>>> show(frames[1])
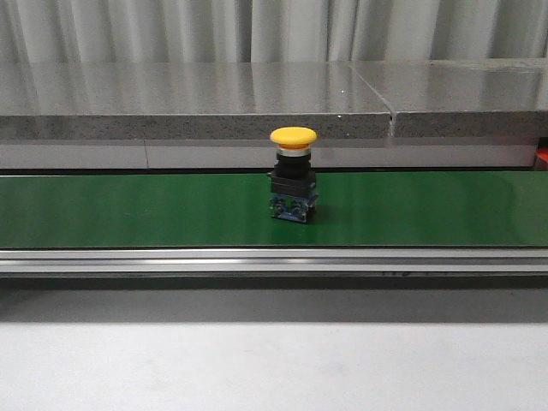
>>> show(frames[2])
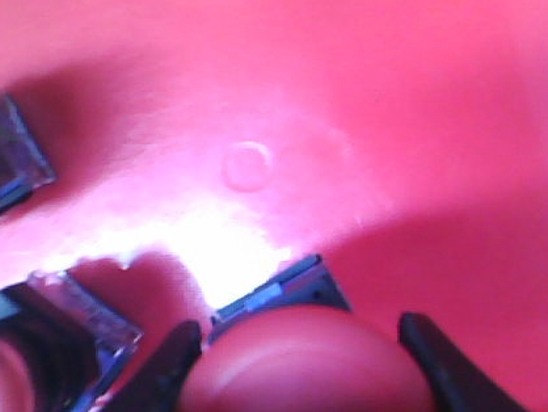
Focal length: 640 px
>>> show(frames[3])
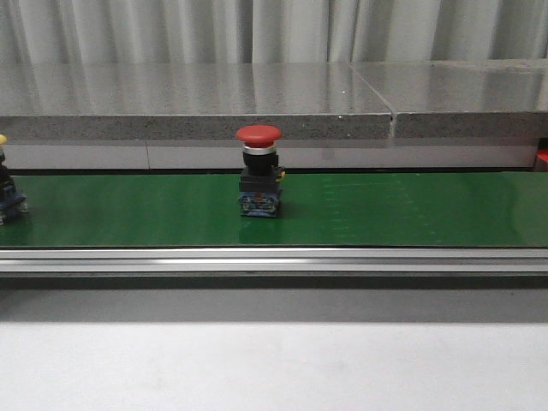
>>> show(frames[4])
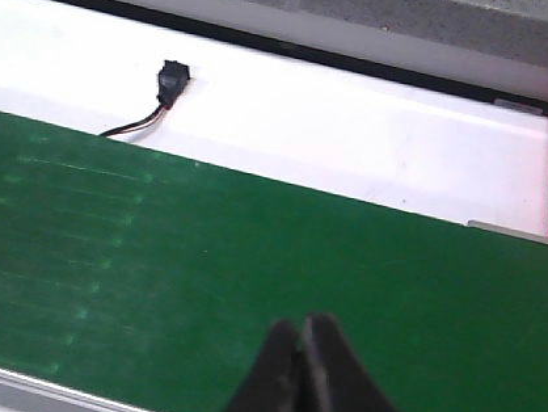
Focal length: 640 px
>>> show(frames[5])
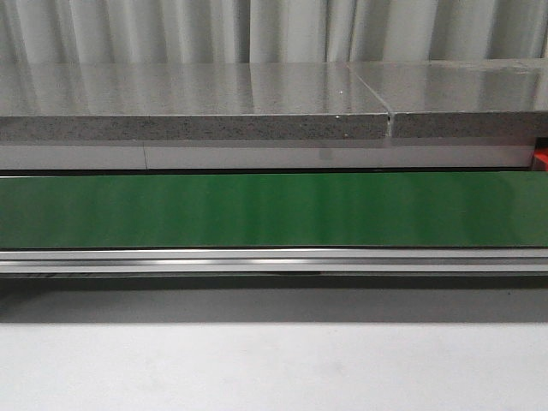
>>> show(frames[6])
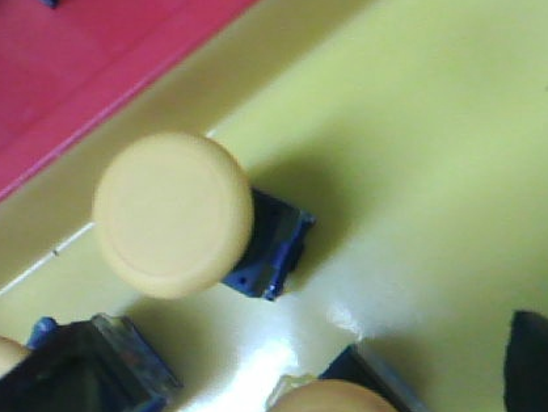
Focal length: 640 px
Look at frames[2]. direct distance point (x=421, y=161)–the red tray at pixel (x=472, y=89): 2.7 cm
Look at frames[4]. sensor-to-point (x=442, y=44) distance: 47.1 cm
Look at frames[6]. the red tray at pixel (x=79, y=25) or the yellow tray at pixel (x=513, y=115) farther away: the red tray
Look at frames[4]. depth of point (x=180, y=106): 50.2 cm
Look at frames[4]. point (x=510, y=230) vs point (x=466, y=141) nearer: point (x=510, y=230)
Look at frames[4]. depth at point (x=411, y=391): 30.9 cm
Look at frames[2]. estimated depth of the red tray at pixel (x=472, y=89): 19.4 cm
